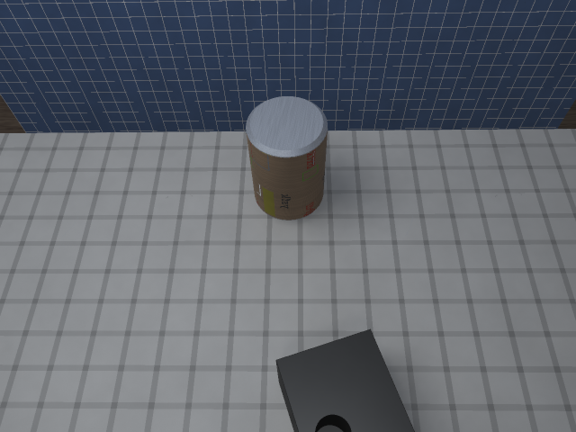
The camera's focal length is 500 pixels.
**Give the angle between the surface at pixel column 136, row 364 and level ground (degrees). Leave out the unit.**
0

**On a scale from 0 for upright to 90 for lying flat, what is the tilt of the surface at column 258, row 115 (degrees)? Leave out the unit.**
89

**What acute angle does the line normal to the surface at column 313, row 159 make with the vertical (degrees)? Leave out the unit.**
90

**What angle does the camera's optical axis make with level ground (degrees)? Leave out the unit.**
57

